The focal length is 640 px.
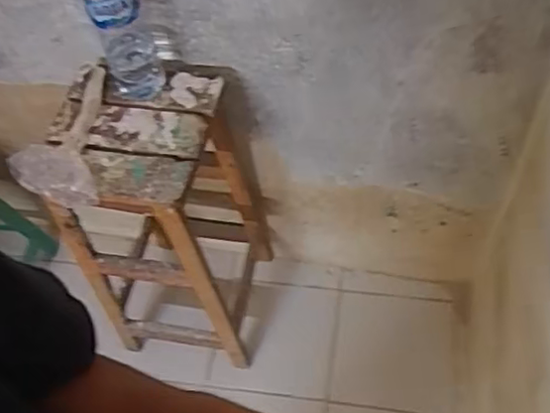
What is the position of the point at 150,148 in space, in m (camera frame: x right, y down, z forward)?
(-0.215, -0.100, 1.104)

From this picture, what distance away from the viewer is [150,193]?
103.5cm

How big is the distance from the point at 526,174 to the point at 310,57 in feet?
1.505

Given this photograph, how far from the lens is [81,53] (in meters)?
1.264

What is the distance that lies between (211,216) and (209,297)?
0.393m

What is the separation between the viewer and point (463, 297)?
1542 mm

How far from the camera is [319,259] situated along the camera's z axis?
1.637 meters

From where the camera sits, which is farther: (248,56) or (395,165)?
(395,165)

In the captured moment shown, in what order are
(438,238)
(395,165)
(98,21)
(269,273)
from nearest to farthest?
1. (98,21)
2. (395,165)
3. (438,238)
4. (269,273)

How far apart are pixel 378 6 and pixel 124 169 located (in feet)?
1.626

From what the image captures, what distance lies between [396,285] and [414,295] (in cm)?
5.1

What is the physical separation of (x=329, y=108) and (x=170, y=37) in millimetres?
324

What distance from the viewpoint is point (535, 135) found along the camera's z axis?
3.654ft

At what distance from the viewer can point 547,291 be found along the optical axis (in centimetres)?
118.1

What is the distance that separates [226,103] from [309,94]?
0.173 m

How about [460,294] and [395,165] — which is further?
[460,294]

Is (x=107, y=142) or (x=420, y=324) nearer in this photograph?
(x=107, y=142)

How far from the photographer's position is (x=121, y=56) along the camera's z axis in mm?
1153

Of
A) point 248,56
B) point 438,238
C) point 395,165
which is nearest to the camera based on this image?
point 248,56

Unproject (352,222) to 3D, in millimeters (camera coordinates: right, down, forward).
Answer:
(183, 39, 1504)

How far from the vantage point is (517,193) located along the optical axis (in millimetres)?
1216

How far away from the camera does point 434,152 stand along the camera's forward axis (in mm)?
1244

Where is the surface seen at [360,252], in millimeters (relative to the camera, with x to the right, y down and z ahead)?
(213, 115, 1583)
